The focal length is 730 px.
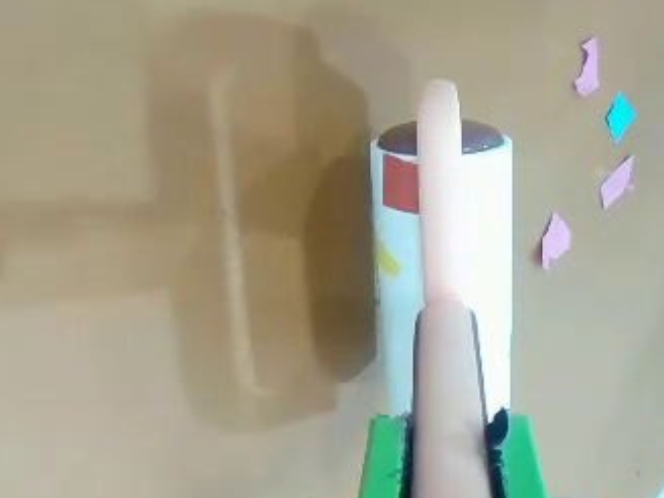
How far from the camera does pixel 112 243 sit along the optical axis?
19.5 cm

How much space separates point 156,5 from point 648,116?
1.113 ft

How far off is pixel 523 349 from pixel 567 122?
4.69 inches

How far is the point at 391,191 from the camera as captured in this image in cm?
19.3

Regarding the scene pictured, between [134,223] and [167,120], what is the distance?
30 millimetres

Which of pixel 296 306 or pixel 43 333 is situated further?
pixel 296 306

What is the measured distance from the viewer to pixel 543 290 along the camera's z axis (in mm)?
371

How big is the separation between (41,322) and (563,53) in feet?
0.870

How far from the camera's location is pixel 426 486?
0.432ft

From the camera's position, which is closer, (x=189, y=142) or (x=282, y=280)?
(x=189, y=142)

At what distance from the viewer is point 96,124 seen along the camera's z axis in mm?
184

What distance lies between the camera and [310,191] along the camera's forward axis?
9.54 inches

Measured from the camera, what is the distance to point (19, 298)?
179 mm

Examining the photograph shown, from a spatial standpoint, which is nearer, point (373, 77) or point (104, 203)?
point (104, 203)

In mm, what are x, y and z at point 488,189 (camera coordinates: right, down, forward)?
(41, -16, 189)

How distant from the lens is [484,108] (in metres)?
0.300

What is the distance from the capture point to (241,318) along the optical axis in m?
0.233

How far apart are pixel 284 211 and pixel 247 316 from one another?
1.41 inches

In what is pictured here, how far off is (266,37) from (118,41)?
0.164 feet

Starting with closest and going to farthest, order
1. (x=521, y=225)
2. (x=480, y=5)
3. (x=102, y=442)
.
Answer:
(x=102, y=442)
(x=480, y=5)
(x=521, y=225)

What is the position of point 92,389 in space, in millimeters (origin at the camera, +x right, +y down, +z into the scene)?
(-69, 39, 199)

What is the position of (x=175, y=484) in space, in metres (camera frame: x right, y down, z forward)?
(-0.053, 0.076, 0.227)

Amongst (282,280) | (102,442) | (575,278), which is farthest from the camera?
(575,278)
